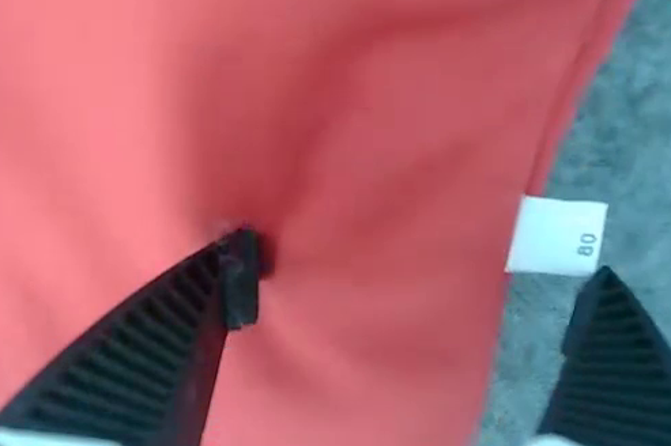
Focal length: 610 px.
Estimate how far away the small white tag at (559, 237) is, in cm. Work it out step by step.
True size ~ 2.0 cm
Opposite edges: (513, 233), (602, 241)
Size in the image = sqrt((602 - 513)**2 + (241 - 233)**2) = 89 px
Distance from the camera = focal length * true size / size in the image = 610 * 2.0 / 89 = 13.7 cm
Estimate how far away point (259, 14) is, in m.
0.119
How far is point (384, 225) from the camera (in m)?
0.129
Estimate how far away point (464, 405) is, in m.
0.150
